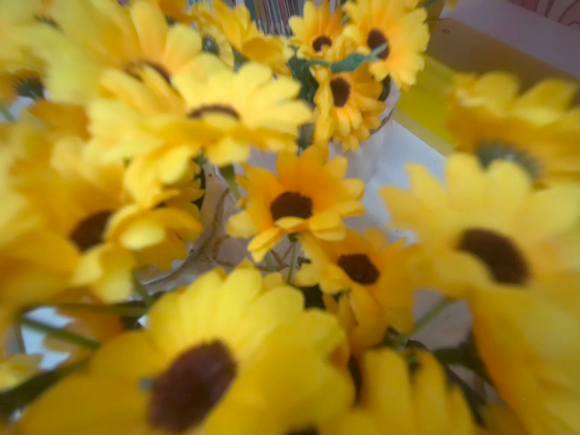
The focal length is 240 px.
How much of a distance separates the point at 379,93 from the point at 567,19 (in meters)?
0.50

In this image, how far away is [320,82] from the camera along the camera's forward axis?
108 mm

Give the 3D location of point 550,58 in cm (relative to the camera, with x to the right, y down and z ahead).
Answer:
(32.8, -18.6, 29.7)

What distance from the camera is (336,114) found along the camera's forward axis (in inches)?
4.42

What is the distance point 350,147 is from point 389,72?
0.04m

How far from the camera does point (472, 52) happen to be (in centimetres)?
30.3

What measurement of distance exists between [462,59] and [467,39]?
49mm

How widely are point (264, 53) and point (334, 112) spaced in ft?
0.12

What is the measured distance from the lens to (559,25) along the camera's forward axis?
341 millimetres

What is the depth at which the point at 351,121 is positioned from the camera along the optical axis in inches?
4.54

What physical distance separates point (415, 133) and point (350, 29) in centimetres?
19.2

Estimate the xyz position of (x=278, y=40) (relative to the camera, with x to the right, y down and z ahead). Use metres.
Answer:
(-0.004, -0.065, 0.096)

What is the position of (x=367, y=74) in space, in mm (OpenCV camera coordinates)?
(33, -57, 103)

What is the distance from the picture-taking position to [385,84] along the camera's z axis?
0.362ft

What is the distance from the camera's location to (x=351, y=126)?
0.12 metres

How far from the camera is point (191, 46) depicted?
0.07m

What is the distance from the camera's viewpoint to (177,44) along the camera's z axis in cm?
6.9
